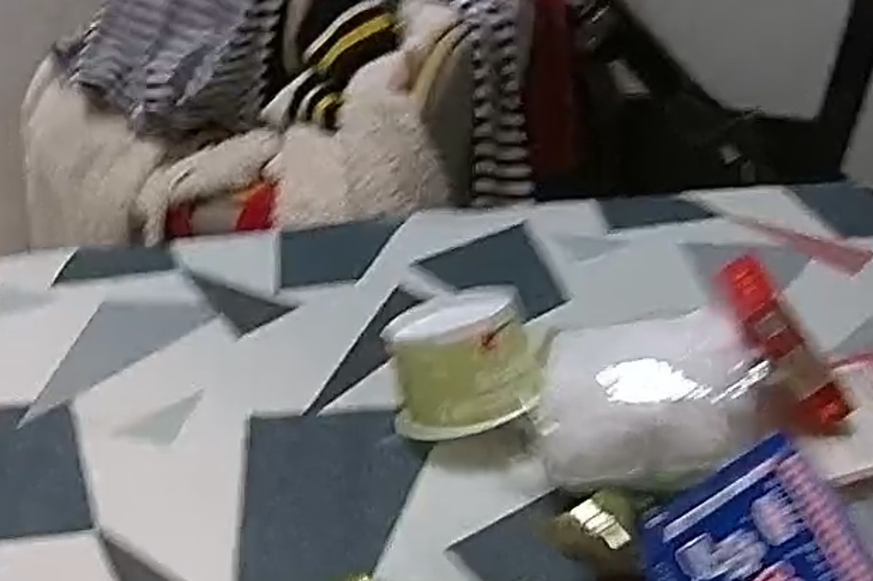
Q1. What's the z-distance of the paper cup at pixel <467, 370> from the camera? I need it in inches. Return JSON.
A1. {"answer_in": 17.2}

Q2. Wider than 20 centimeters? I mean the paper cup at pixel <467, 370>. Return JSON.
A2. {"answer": false}

